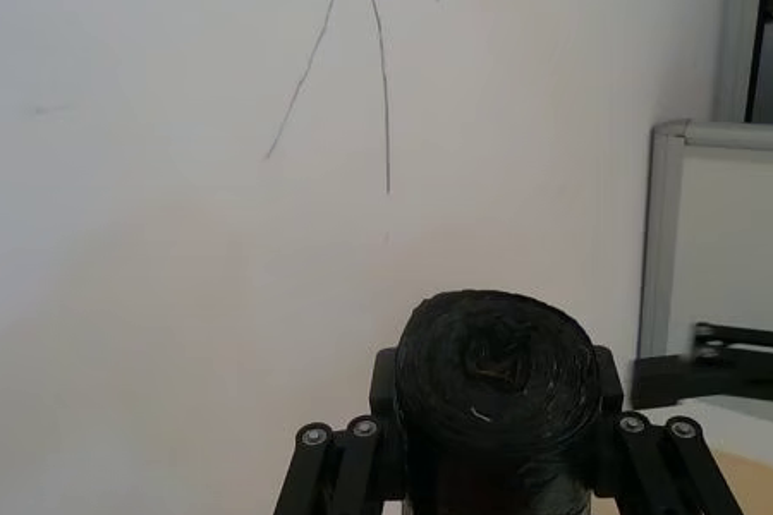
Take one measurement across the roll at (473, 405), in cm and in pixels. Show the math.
Physical span: about 4.7 cm
Edge pixels: (397, 410), (602, 399)
Apparent span = sqrt((602 - 397)^2 + (410 - 399)^2) = 205 px
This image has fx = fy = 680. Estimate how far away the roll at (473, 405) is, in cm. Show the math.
Depth = focal length * physical span / apparent span = 680 * 4.7 / 205 = 15.6 cm
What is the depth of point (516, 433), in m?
0.15
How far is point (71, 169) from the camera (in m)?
0.20
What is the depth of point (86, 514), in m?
0.24
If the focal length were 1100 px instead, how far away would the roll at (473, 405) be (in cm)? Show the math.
Depth = focal length * physical span / apparent span = 1100 * 4.7 / 205 = 25.2 cm
